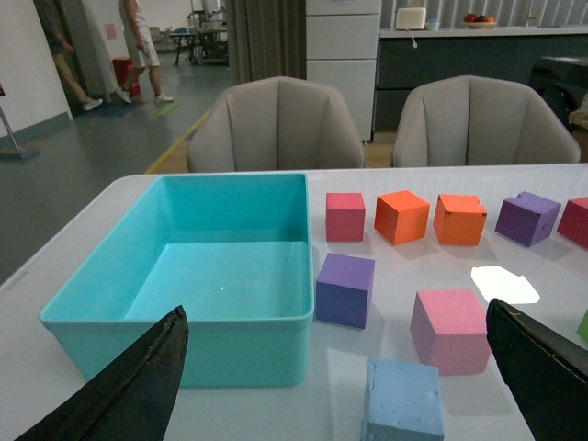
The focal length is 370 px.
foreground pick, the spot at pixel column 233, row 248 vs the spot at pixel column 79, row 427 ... The spot at pixel column 79, row 427.
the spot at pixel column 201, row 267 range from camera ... 549 millimetres.
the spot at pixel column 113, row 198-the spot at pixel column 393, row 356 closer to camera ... The spot at pixel column 393, row 356.
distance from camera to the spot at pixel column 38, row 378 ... 388 millimetres.
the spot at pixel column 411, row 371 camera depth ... 305 millimetres.
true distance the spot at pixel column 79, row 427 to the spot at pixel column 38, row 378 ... 424 millimetres.
